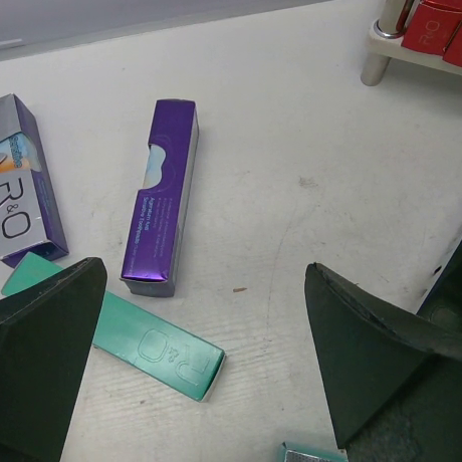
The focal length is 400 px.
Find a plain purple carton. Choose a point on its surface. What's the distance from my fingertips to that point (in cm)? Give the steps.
Where the fingertips would meet: pixel (203, 271), depth ≈ 14.9 cm
Plain purple carton: pixel (151, 261), depth ≈ 32.2 cm
Ahead = object depth − fingertip depth = 32.2 − 14.9 = 17.3 cm
Right of the fingertips ≈ -4.8 cm
Down from the fingertips ≈ 1.2 cm
Straight-line distance = √(ahead² + right² + down²) = √(17.3² + (-4.8)² + 1.2²) = 18.0 cm
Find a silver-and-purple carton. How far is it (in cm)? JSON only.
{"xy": [21, 201], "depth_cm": 36.1}
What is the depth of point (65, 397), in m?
0.114
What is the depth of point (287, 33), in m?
0.487
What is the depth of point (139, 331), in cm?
29.8
